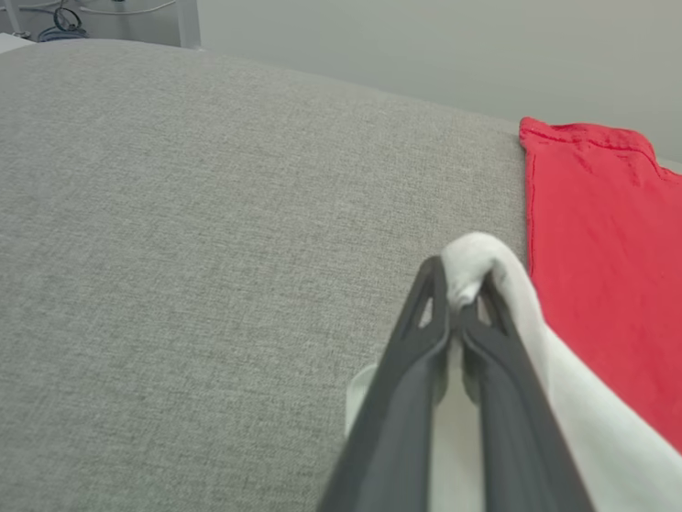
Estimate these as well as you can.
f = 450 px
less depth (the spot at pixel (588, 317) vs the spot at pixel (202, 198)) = spot at pixel (588, 317)
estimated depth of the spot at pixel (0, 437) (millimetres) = 163
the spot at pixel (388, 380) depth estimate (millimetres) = 70
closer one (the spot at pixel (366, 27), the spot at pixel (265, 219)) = spot at pixel (265, 219)
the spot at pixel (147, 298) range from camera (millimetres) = 200
